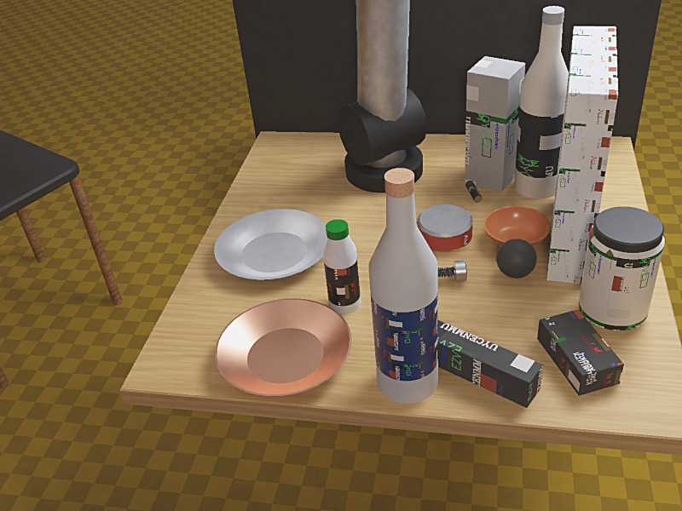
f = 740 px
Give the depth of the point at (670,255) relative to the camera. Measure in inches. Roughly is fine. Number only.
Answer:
83
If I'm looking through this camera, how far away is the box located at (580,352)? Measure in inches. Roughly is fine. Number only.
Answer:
35
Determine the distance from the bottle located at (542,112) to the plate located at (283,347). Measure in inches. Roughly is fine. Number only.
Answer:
21
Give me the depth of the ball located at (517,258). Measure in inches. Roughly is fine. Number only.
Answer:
40
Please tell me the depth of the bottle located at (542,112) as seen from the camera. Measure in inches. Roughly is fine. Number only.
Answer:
44
